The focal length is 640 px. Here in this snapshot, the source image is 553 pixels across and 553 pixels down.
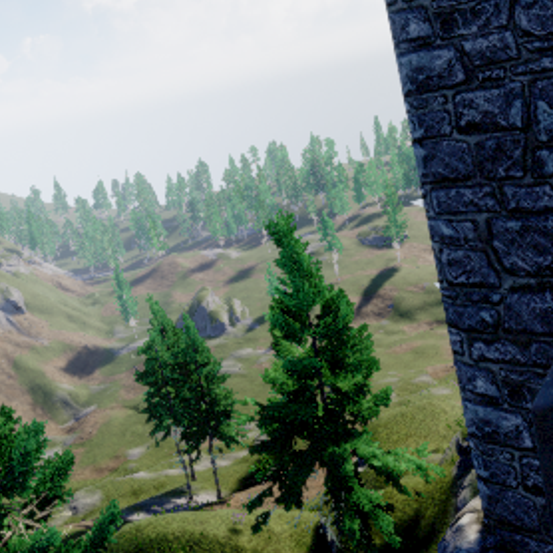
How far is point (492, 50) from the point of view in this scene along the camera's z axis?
7.58 metres

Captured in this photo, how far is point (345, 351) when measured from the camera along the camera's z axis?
1774 centimetres

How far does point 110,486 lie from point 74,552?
48.5 meters

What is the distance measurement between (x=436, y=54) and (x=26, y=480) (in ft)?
32.2

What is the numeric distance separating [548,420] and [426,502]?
1500cm

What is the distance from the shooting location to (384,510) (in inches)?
727

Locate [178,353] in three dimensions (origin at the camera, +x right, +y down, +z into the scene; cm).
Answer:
(-701, 486, 4545)

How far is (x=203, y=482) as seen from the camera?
53.9 m

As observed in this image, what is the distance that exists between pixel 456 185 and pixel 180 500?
45344 millimetres

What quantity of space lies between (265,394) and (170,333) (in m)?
30.3

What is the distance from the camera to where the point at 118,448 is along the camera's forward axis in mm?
72625

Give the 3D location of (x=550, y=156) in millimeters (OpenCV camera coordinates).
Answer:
(3208, -1493, 7681)

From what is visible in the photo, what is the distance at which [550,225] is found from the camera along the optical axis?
801 cm

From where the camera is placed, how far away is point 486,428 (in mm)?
9681

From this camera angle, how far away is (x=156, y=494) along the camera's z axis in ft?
178

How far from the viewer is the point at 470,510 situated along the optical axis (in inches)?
431

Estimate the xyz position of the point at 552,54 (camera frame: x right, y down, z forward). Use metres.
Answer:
(3.14, -2.58, 7.21)
